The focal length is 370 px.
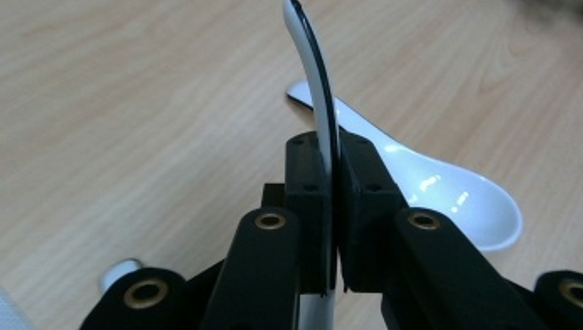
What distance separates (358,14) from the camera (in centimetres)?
24.9

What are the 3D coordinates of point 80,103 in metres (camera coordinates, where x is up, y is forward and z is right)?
(0.034, 0.199, -0.116)

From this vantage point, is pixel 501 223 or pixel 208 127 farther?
pixel 208 127

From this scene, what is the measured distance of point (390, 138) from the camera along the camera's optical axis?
195mm

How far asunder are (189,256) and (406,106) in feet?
0.484

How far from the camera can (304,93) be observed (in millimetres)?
208

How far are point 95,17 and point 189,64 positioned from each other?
0.234 feet

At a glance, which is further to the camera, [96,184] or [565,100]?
[565,100]

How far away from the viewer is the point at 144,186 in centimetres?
18.2

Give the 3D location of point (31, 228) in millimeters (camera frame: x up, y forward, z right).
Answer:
(-29, 169, -120)

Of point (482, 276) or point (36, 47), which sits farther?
point (36, 47)

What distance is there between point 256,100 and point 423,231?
0.507 feet

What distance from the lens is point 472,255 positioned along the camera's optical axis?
65mm

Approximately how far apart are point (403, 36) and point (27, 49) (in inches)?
9.21

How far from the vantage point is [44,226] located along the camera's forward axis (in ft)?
0.557

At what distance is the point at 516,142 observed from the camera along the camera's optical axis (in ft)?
0.703

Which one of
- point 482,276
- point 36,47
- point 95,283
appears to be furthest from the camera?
point 36,47

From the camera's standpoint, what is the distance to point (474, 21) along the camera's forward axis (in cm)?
25.7

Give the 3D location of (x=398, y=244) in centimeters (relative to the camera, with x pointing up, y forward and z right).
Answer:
(-1.6, 7.2, 2.1)

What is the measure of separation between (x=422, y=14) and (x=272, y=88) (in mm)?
128

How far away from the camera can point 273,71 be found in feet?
0.722

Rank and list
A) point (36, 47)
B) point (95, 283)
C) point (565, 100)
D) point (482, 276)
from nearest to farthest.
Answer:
point (482, 276)
point (95, 283)
point (36, 47)
point (565, 100)
